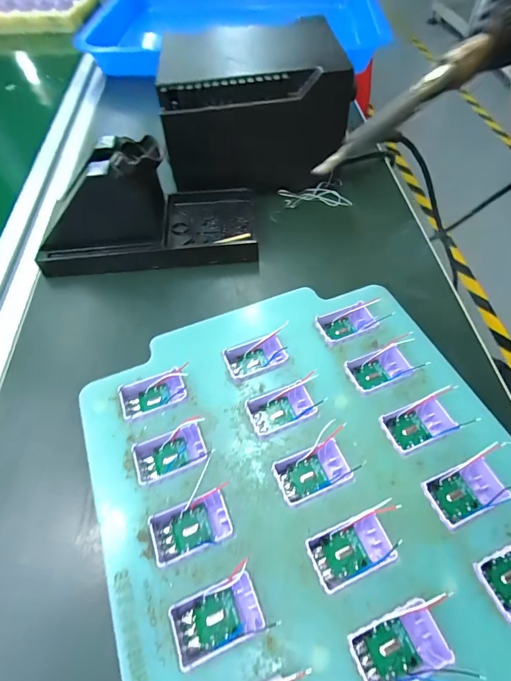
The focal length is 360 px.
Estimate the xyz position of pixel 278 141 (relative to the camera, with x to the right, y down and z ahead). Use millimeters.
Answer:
(18, -157, 287)

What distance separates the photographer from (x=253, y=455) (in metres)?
0.163

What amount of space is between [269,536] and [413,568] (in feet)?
0.183

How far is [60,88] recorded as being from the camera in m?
0.676

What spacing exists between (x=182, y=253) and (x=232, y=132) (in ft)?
0.340

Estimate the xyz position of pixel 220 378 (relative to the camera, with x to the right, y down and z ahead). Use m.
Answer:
(-0.018, 0.020, 0.185)

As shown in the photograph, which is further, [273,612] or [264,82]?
[264,82]

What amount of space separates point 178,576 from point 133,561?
0.019 meters

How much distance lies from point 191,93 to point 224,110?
0.025 m

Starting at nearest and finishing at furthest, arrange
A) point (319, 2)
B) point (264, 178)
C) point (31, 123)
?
point (264, 178) < point (319, 2) < point (31, 123)

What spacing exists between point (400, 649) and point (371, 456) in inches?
2.64

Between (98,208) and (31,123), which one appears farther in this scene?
(31,123)

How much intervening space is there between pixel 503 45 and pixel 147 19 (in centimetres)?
69.3

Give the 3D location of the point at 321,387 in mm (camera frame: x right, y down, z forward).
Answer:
(33, 23, 182)

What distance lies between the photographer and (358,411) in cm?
17.4

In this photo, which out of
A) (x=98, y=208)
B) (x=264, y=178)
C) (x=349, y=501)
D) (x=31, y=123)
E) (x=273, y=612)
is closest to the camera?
(x=273, y=612)

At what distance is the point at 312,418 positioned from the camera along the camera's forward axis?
17.2 centimetres

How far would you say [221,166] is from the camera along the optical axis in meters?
0.294

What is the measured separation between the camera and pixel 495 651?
0.403 ft

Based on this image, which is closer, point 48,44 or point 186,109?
point 186,109

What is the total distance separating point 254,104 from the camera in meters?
0.261

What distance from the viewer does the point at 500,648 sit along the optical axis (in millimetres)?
123

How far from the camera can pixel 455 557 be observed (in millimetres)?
139
